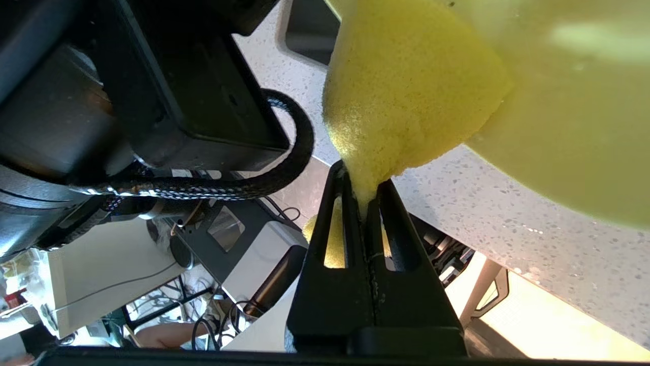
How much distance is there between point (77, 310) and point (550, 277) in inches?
67.01

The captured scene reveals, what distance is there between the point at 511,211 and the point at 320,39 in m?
0.308

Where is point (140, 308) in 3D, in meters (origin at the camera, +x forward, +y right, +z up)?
(2.128, -1.218, -0.820)

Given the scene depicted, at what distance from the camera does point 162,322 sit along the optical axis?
7.117 feet

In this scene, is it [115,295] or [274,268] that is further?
[115,295]

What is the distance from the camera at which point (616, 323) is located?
0.892 feet

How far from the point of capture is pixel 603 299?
27.2cm

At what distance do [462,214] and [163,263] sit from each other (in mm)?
1848

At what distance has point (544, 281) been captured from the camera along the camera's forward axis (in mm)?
293

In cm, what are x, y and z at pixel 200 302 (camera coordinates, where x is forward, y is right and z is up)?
(226.6, -87.5, -83.1)

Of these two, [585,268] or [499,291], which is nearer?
[585,268]

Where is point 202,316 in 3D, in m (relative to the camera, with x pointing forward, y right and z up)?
(2.286, -0.869, -0.935)

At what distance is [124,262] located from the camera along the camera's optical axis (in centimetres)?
168.3

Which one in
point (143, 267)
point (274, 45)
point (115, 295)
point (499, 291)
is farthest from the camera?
point (143, 267)

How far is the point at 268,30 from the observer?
0.386 meters

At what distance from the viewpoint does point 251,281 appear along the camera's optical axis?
48.9 centimetres

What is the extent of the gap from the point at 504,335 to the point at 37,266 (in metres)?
1.749

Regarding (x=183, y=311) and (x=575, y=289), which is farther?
(x=183, y=311)

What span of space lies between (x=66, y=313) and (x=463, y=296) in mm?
1527

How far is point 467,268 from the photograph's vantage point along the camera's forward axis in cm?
97.4

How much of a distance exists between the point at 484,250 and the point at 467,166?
85 millimetres

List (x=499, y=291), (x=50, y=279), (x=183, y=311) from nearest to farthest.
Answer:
(x=499, y=291) → (x=50, y=279) → (x=183, y=311)

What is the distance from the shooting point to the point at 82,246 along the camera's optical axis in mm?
1640
